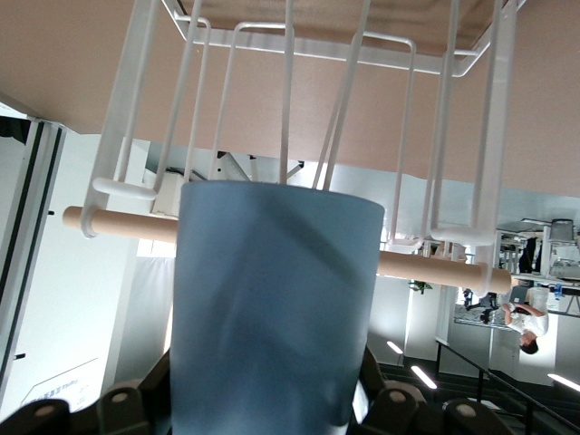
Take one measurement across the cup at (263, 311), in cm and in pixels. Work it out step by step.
Actual size ≈ 6.0 cm
Endpoints: (173, 304), (368, 321)
Size in the image = √((368 − 173)² + (321 − 304)²) = 196 px
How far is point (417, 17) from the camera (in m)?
0.234
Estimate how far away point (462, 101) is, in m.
0.332
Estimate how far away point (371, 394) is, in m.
0.116
